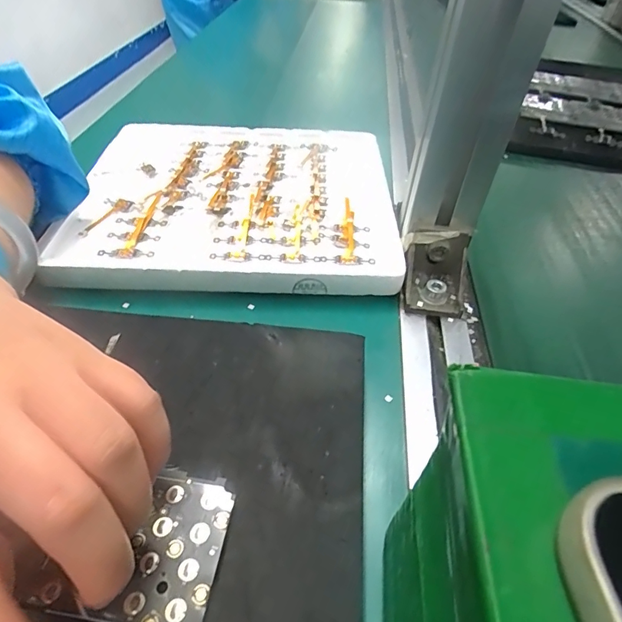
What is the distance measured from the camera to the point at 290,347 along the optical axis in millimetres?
218

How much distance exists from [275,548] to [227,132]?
360 mm

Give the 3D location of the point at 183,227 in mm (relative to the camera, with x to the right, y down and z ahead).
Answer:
(-88, -58, 304)

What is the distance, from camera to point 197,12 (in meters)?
1.177

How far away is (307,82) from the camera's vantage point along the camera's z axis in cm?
106.5

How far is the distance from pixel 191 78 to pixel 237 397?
128.1 cm

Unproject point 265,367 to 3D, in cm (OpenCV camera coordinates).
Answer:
(-2.1, 2.7, 20.9)

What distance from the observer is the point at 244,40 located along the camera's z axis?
1.143 m

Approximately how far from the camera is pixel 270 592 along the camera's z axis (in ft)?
0.459

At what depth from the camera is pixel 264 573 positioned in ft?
0.472

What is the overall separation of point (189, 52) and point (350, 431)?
132.2cm

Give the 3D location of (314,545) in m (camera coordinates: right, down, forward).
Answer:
(0.001, 0.080, 0.151)

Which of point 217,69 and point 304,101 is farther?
point 217,69

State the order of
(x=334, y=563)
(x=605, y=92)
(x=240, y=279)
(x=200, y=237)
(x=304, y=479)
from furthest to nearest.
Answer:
(x=605, y=92)
(x=200, y=237)
(x=240, y=279)
(x=304, y=479)
(x=334, y=563)

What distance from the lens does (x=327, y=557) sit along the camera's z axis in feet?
0.486

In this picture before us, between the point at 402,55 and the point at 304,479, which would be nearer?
the point at 304,479

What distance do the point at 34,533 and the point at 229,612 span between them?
0.064m

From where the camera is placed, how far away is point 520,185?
1.398 feet

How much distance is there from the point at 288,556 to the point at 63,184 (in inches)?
10.23

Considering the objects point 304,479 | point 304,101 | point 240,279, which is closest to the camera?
point 304,479

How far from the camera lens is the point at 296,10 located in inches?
39.48

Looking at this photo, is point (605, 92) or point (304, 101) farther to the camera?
point (304, 101)

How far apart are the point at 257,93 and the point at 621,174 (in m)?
1.015
